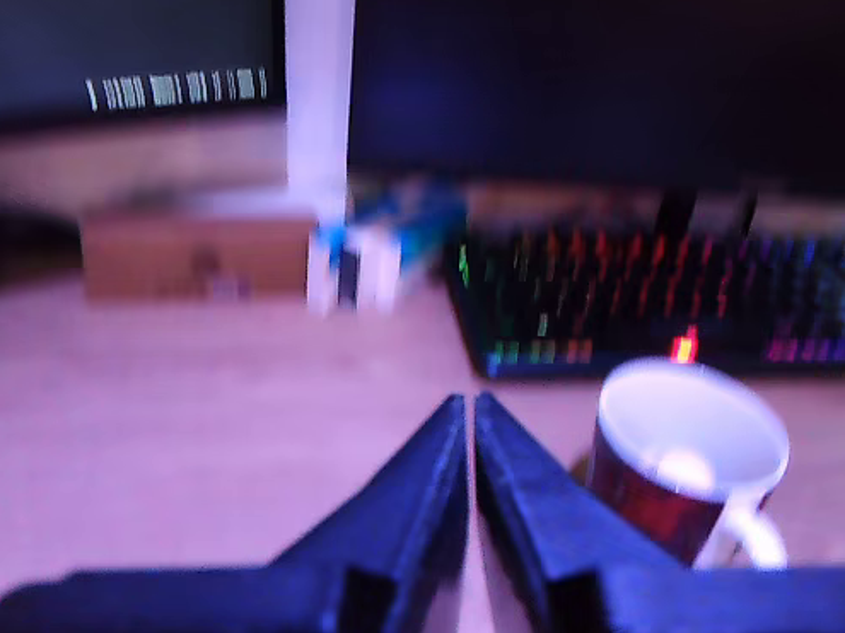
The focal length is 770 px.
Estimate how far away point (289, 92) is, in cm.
51.6
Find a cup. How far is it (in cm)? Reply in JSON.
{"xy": [688, 463], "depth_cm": 38.2}
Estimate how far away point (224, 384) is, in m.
0.441
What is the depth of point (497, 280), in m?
0.501
